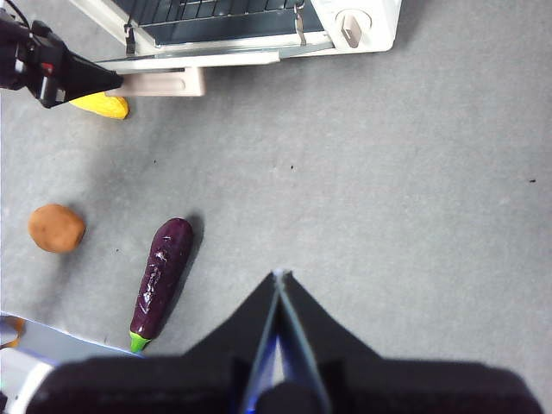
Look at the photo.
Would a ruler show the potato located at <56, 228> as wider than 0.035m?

yep

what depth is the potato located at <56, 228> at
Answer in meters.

It's 0.534m away.

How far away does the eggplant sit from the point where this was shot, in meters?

I'd say 0.471m.

